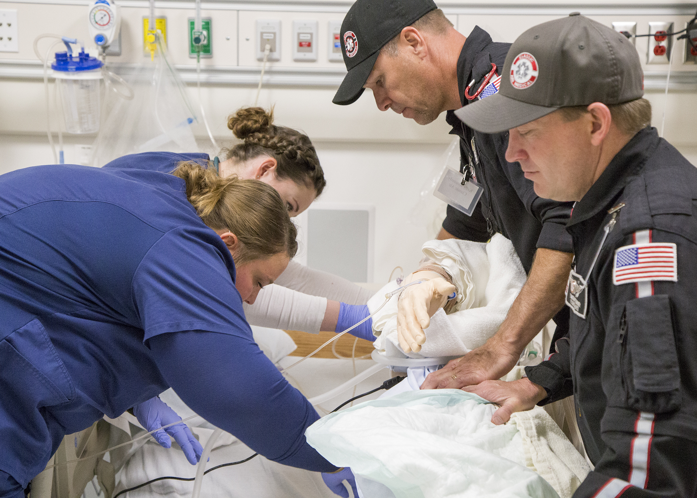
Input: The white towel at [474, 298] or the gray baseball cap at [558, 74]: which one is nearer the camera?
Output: The gray baseball cap.
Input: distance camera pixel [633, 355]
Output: 112.7 cm.
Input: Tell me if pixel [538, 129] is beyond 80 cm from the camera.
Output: Yes.
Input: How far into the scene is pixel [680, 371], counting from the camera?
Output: 111.9 cm.
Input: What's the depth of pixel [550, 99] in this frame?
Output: 119.7 cm.
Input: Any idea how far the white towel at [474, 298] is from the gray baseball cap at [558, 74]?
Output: 61.6 cm.
